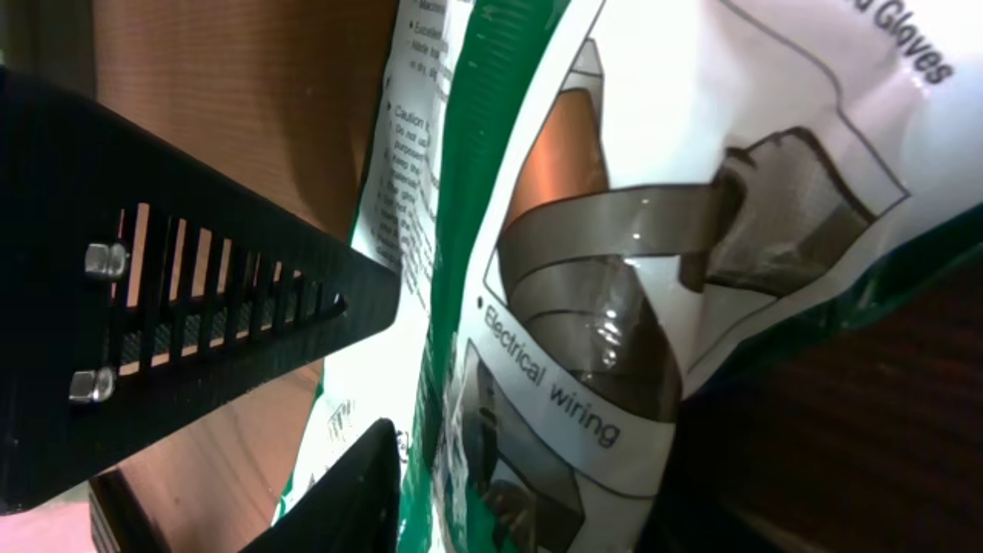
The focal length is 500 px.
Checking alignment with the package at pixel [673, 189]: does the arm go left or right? Right
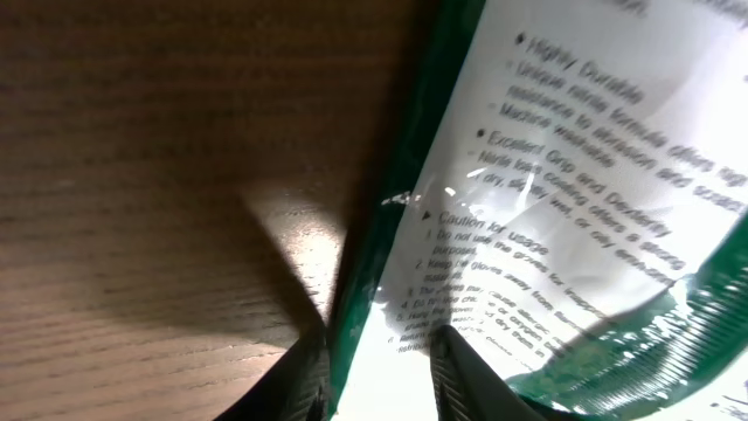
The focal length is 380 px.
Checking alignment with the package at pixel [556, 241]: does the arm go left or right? Right
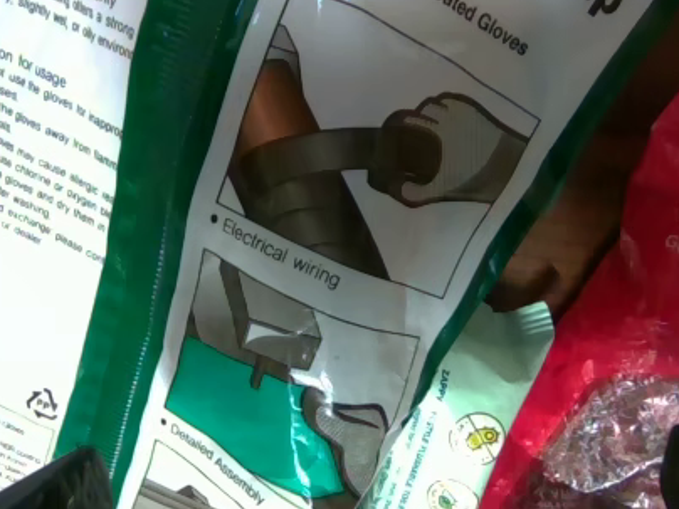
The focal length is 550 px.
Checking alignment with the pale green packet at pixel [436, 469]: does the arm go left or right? Right
